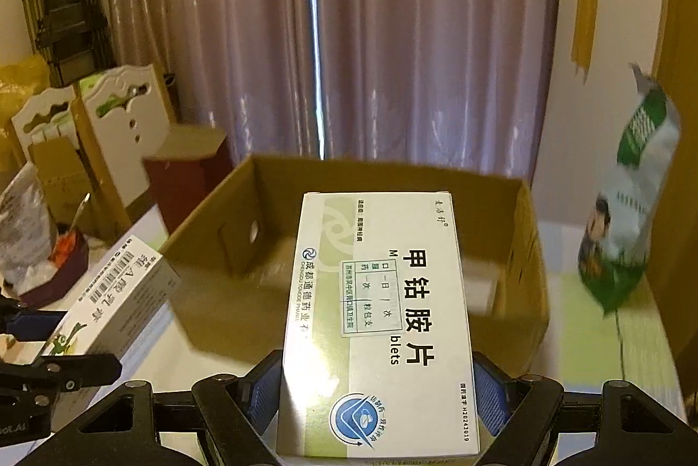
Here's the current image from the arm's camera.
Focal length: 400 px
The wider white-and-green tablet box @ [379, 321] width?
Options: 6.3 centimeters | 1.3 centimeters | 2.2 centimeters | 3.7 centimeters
6.3 centimeters
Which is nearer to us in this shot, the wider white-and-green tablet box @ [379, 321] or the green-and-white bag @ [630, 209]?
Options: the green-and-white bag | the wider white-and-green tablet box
the wider white-and-green tablet box
